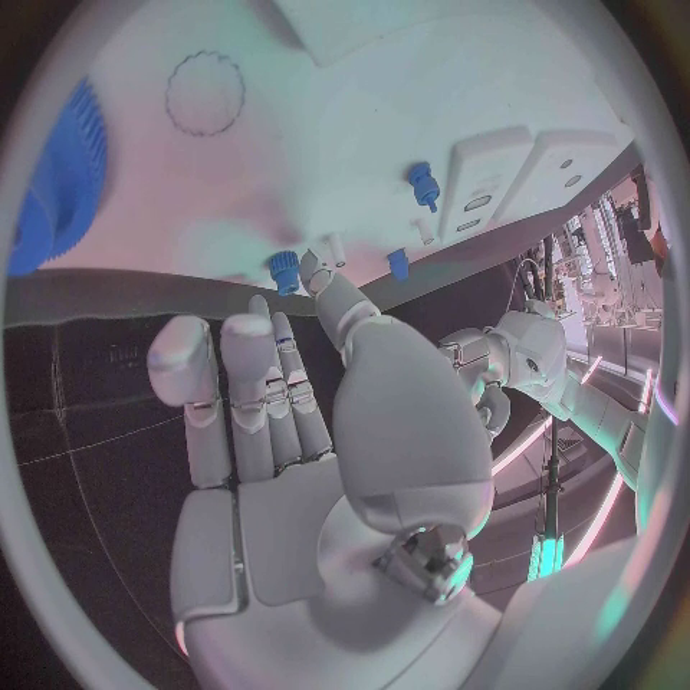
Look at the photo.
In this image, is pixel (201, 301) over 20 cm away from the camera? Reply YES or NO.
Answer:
NO
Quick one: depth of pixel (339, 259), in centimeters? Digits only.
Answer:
13
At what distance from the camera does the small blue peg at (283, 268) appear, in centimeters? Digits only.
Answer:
12
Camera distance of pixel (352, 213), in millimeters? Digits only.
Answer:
114
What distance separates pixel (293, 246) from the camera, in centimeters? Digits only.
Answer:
13
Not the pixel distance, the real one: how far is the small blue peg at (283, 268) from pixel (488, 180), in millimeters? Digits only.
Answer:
148
